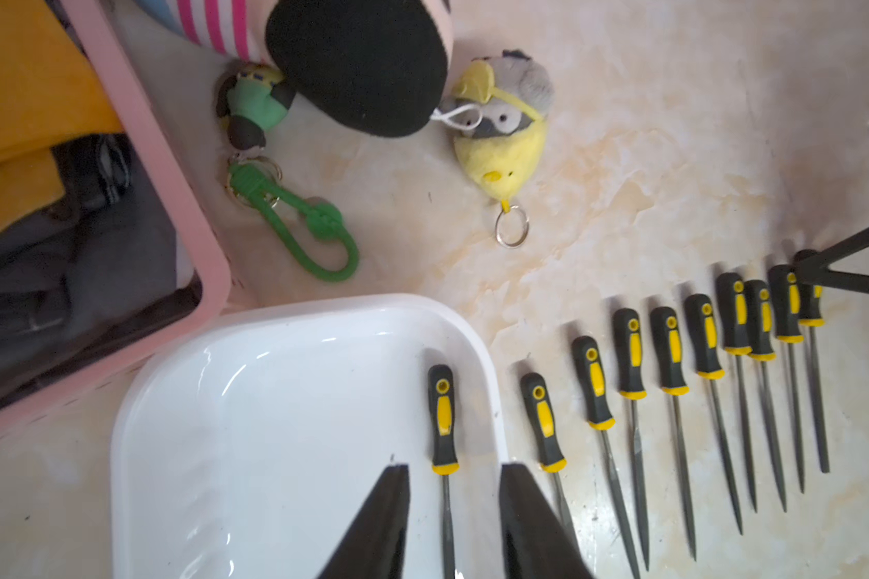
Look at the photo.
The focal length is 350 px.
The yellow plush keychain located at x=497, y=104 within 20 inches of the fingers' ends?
Yes

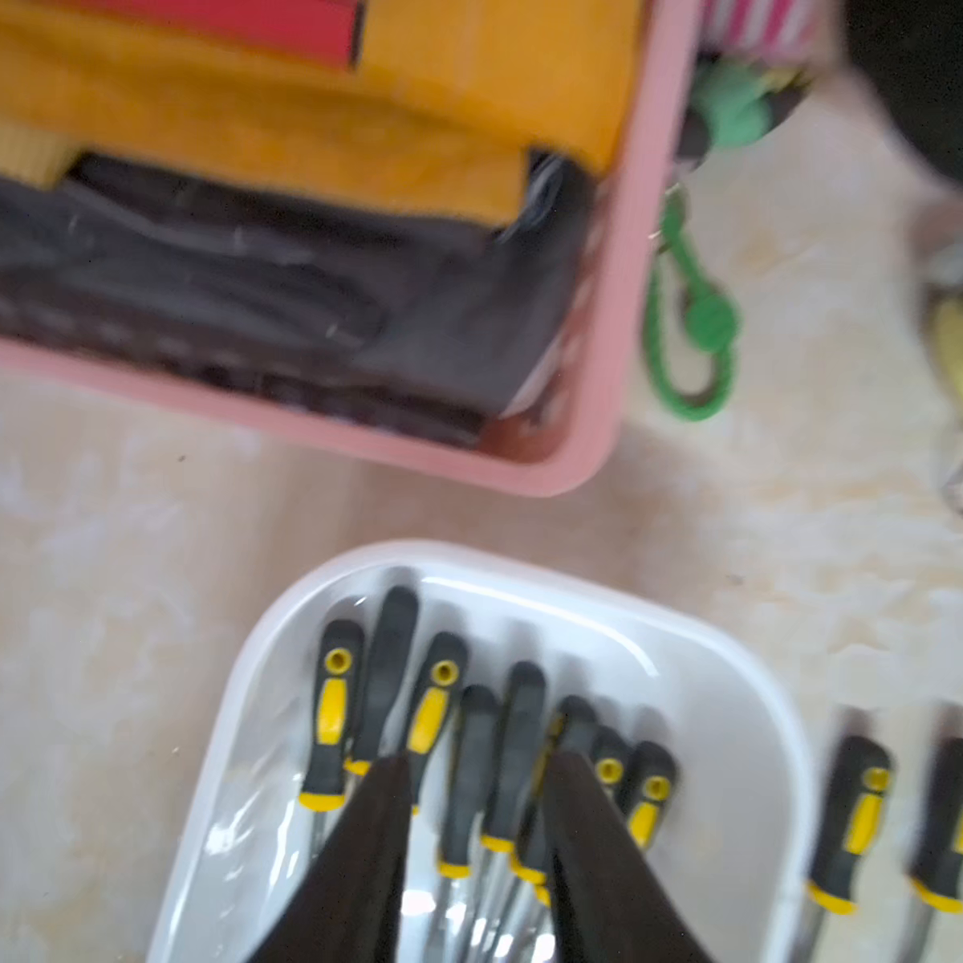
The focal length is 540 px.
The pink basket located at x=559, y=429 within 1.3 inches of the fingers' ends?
No

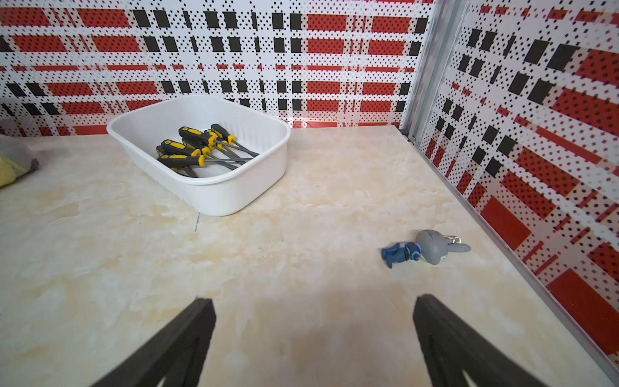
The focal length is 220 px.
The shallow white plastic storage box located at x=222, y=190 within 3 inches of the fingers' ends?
No

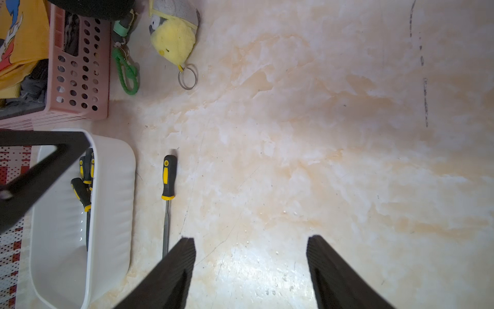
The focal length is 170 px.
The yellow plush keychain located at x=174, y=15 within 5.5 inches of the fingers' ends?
No

